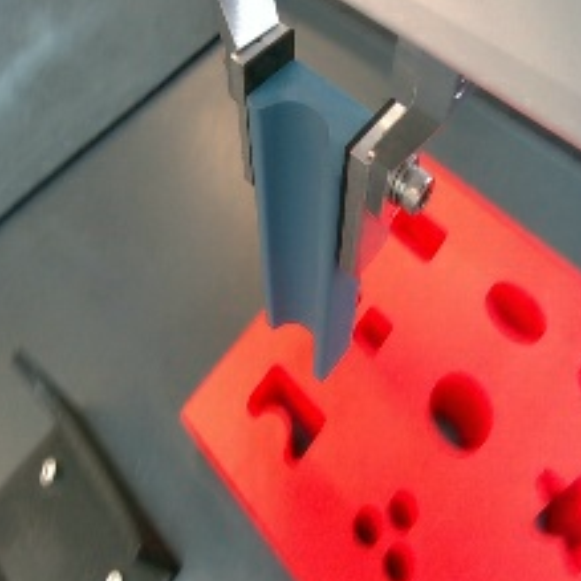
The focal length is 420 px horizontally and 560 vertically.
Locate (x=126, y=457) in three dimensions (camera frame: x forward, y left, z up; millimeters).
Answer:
(284, 113, -86)

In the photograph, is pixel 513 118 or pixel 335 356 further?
pixel 513 118

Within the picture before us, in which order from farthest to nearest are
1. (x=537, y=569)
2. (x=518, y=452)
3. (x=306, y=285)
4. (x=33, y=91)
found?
(x=33, y=91), (x=518, y=452), (x=537, y=569), (x=306, y=285)

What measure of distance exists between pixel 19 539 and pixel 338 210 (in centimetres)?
26.4

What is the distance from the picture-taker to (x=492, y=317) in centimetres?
26.1

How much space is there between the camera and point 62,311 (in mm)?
334

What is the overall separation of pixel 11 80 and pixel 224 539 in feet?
1.17

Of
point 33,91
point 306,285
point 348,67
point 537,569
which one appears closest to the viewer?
point 306,285

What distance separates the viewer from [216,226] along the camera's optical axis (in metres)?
0.36

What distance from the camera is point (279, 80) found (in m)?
0.14

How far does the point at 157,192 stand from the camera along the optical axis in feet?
1.25

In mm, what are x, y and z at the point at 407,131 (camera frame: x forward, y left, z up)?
(112, -32, 32)

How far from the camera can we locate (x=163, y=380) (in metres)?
0.30

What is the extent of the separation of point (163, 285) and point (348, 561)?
215 millimetres

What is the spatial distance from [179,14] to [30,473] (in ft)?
1.18

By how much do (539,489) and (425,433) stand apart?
61 mm

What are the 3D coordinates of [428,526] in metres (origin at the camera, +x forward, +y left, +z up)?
(0.214, -0.072, -0.092)

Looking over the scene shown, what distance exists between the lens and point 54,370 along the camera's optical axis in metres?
0.31

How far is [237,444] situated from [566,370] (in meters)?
0.20

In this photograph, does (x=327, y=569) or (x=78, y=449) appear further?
(x=78, y=449)

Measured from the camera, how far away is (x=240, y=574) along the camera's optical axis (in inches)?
9.90

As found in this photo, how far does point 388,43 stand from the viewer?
17.55 inches

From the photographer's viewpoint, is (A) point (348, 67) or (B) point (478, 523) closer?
(B) point (478, 523)
